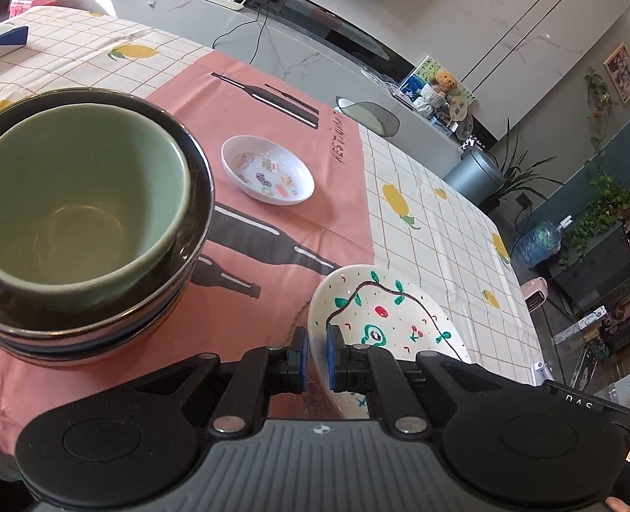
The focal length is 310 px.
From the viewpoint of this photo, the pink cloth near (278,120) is 37.5 cm away.
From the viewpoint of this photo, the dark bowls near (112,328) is 7.5 cm away.
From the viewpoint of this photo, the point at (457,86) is 140.1 cm away.
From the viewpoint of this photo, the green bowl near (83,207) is 12.2 cm away.
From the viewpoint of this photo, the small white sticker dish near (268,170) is 29.5 cm away.
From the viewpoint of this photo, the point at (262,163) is 29.7 cm away.
